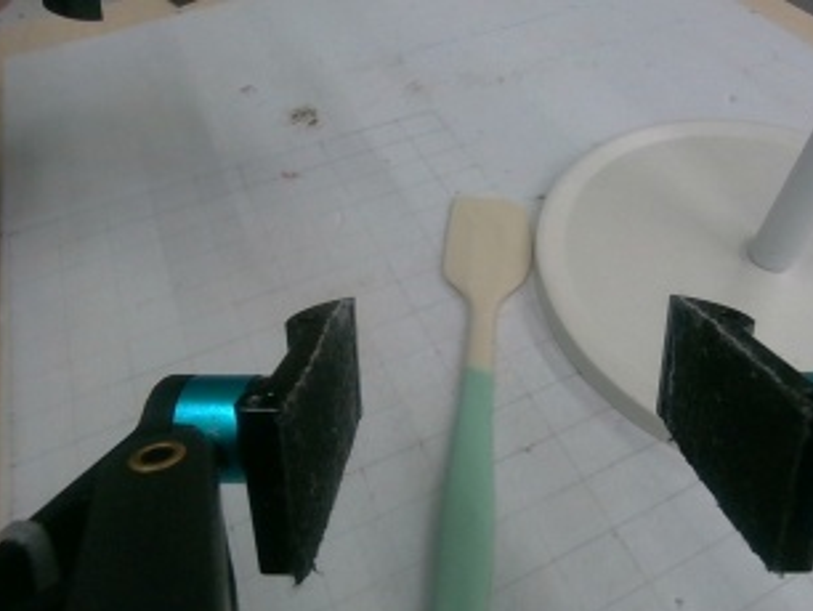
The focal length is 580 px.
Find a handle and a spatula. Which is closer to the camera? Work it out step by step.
Handle: pixel (466, 551), depth: about 18.7 cm
Spatula: pixel (487, 224), depth: about 28.6 cm
Comparison: 18.7 < 28.6
Closer: handle
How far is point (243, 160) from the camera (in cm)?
32.4
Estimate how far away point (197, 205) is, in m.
0.302
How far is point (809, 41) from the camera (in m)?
0.394
